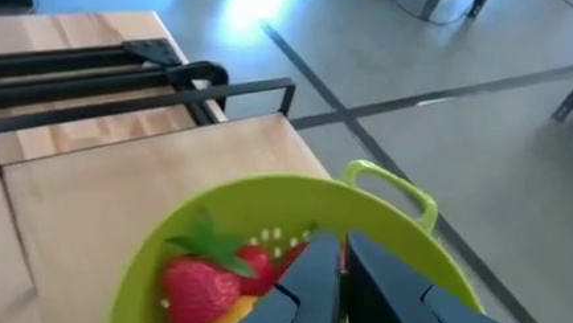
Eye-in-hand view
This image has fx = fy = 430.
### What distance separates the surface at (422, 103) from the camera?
231.5 centimeters

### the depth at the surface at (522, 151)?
222.0 centimeters

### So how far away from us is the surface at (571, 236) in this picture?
184.5 centimeters

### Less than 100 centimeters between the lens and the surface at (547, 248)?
no

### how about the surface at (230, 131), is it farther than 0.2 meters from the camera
yes

